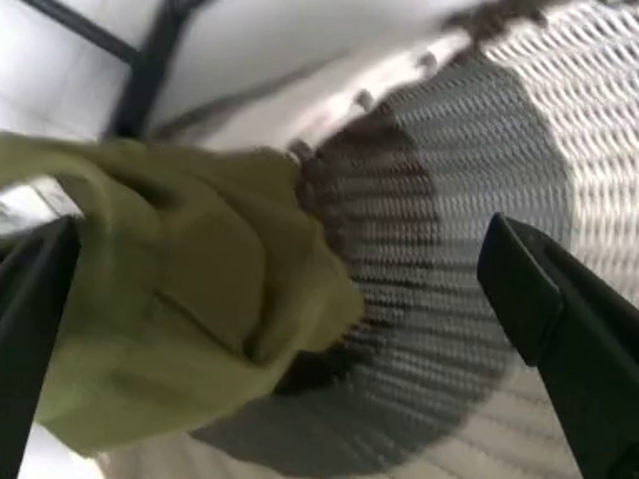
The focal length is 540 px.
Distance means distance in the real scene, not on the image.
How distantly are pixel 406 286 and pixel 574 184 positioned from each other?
0.696ft

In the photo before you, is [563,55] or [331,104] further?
[563,55]

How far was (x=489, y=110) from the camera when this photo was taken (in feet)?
1.743

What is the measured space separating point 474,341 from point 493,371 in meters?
0.048

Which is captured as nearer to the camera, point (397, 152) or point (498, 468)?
point (498, 468)

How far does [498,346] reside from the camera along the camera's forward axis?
53.4 centimetres

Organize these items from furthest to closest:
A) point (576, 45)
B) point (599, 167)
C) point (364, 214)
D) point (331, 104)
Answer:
point (364, 214) → point (599, 167) → point (576, 45) → point (331, 104)

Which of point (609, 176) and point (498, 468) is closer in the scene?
point (498, 468)

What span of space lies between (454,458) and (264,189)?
32.8cm

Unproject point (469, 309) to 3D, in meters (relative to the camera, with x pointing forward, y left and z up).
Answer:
(0.594, -0.152, -0.073)

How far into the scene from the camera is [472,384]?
509 mm

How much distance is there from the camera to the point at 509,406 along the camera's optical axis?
18.43 inches

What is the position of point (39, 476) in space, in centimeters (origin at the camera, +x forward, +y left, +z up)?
(57.4, 32.1, -27.3)

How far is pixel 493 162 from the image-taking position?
59.6cm

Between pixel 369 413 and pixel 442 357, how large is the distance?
0.097m

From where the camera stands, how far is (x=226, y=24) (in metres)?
0.644

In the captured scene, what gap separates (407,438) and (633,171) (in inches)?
12.17

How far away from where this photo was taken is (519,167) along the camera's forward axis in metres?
0.581

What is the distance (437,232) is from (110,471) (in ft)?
1.754

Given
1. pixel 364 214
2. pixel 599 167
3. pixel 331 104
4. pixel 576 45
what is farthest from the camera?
pixel 364 214

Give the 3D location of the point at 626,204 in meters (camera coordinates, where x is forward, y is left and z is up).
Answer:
(0.541, -0.277, 0.032)

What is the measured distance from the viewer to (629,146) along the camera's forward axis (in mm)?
504

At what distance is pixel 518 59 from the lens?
44.7 centimetres
